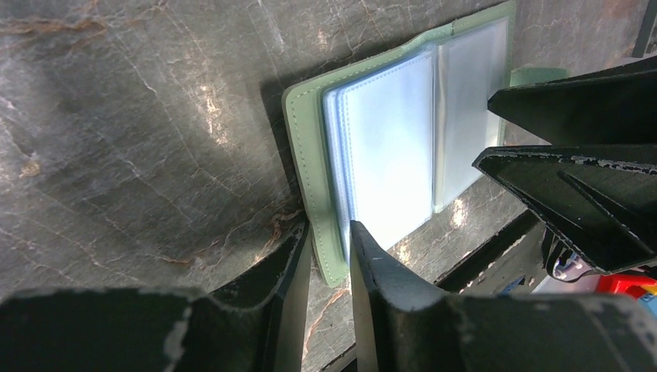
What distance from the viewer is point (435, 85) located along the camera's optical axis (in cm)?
16.3

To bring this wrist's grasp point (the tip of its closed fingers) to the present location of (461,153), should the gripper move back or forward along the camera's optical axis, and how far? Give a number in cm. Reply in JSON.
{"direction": "forward", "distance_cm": 5.1}

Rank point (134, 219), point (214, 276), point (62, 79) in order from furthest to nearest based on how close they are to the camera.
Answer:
point (214, 276)
point (134, 219)
point (62, 79)

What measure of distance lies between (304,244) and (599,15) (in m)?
0.313

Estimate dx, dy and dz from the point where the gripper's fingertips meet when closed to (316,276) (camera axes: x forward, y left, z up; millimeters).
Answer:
(18, 7, -26)

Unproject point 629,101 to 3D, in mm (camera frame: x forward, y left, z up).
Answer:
(167, -149, 43)

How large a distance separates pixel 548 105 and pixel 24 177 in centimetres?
22.7

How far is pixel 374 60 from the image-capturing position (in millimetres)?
139

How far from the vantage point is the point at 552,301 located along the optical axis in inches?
1.29

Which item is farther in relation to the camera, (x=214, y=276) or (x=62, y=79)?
(x=214, y=276)

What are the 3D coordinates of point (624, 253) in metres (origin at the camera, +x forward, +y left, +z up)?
(0.151, -0.133, -0.030)

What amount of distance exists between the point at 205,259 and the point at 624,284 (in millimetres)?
836

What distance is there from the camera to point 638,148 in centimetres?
13.2

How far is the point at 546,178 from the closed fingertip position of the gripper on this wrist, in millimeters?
102

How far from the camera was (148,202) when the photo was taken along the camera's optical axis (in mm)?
107

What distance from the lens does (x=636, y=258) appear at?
0.483ft

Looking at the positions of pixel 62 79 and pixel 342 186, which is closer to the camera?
pixel 62 79

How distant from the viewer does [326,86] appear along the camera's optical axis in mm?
128

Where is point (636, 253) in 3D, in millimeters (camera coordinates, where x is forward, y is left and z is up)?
(148, -134, -29)

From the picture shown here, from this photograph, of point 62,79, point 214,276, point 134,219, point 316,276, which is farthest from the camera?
point 316,276

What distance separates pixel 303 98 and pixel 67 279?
0.095 metres

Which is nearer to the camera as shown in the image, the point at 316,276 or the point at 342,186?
the point at 342,186

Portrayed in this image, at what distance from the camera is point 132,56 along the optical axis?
0.092 metres

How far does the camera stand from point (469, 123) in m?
0.196

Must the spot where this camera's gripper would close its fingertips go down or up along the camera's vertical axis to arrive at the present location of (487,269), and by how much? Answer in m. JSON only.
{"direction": "down", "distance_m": 0.056}

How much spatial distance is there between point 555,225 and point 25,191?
0.203 m

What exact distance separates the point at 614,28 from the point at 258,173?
35.4cm
